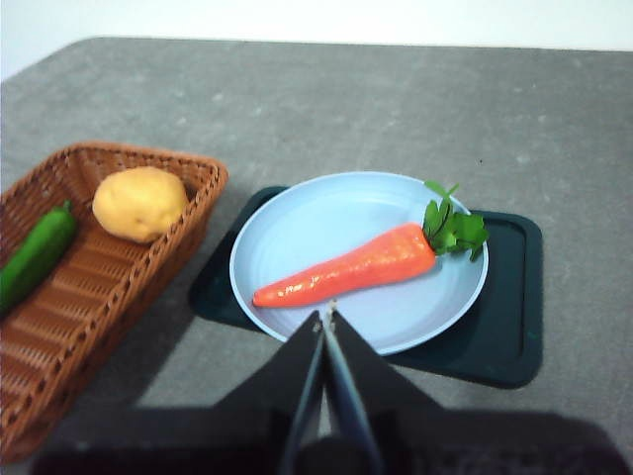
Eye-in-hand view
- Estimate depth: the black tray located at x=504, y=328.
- about 31.3 centimetres
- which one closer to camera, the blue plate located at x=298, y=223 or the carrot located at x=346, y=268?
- the carrot
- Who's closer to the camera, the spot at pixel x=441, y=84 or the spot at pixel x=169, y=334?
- the spot at pixel x=169, y=334
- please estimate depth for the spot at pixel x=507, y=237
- about 37.6 centimetres
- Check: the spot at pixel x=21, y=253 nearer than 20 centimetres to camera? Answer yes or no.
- no
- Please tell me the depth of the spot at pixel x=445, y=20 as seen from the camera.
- about 65.6 centimetres
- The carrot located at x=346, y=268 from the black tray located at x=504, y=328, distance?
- about 11.8 centimetres
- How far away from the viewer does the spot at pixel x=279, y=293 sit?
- about 32.6 centimetres
